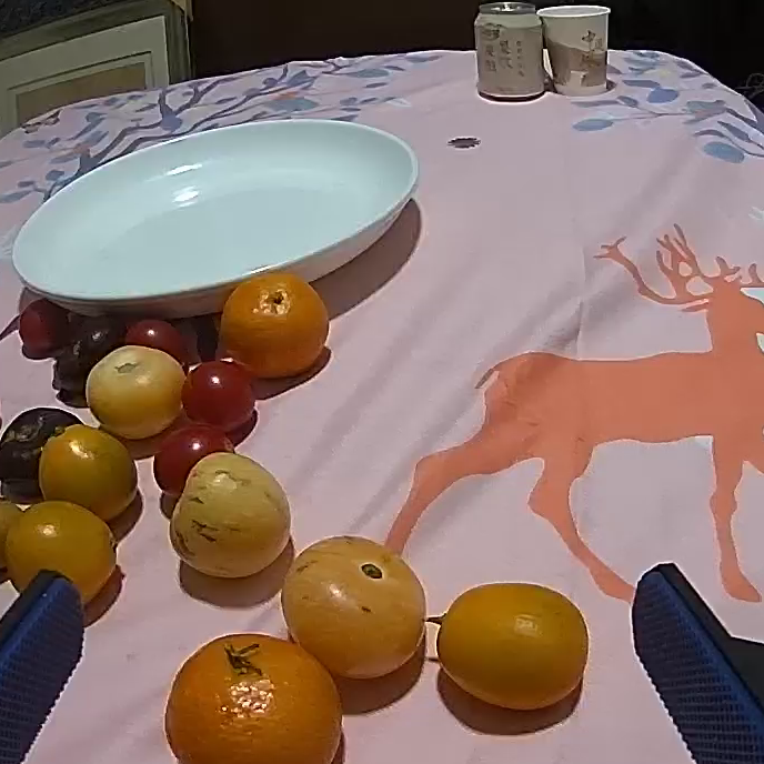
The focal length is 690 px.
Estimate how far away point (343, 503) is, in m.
0.240
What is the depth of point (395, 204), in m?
0.352
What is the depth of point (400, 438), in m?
0.262
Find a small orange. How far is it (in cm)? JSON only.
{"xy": [511, 644], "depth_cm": 16.0}
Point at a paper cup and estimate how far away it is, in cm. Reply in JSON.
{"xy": [577, 50], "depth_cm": 56.8}
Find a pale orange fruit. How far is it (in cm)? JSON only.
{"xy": [353, 605], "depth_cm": 17.5}
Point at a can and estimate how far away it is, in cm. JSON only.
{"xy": [509, 50], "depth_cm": 57.1}
